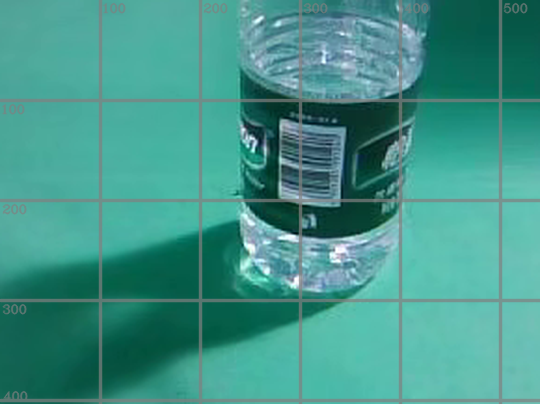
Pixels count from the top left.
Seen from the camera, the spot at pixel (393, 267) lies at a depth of 35 cm.
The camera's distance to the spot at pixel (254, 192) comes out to 32 cm.
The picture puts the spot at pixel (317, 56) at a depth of 28 cm.
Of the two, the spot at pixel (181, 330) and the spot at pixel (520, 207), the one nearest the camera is the spot at pixel (181, 330).
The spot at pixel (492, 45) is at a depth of 50 cm.
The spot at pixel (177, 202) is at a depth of 38 cm.
